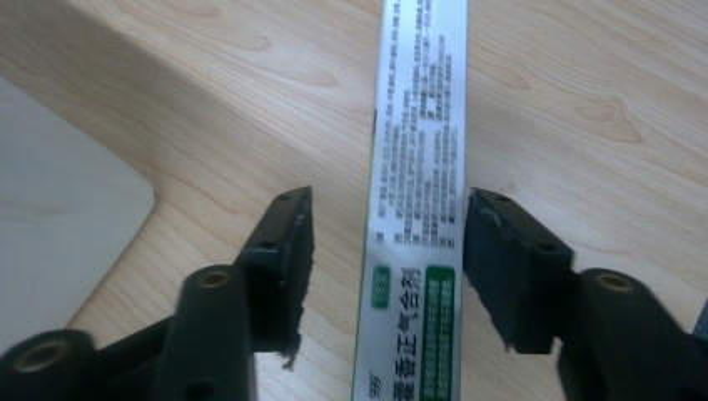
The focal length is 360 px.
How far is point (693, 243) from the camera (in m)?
0.185
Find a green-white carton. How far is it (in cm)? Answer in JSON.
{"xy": [418, 192], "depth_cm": 10.0}
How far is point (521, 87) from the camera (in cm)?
20.6
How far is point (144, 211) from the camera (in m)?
0.187
